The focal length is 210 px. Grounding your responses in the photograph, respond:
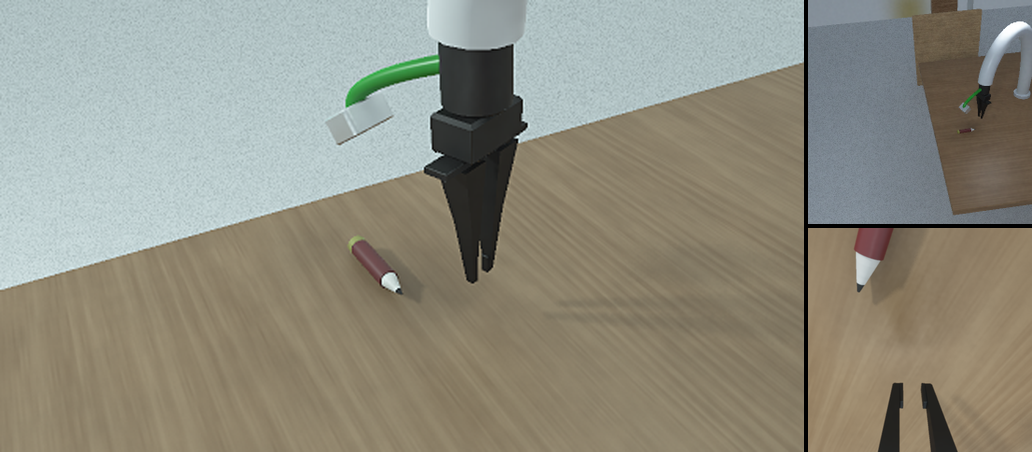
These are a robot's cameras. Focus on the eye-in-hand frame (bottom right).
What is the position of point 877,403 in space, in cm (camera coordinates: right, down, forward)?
(-4.0, 6.0, 19.5)

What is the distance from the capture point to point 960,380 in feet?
0.614

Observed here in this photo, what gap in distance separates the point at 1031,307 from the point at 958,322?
0.162ft

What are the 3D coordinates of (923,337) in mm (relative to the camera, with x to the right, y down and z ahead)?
(2, -2, 159)

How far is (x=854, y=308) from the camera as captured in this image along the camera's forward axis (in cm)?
14.1

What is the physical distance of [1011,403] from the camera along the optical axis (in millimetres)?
210

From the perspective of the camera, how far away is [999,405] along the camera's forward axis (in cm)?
21.0

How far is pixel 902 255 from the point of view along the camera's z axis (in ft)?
0.412

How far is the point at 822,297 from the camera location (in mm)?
133

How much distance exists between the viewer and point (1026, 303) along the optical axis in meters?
0.152

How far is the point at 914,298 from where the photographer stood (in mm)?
141

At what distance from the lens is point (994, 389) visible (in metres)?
0.197

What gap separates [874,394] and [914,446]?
3.74 inches

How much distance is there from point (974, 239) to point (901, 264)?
4.4 centimetres

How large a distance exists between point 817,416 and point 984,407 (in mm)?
162

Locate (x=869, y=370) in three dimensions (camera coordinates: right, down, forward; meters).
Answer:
(-0.042, 0.025, 0.172)
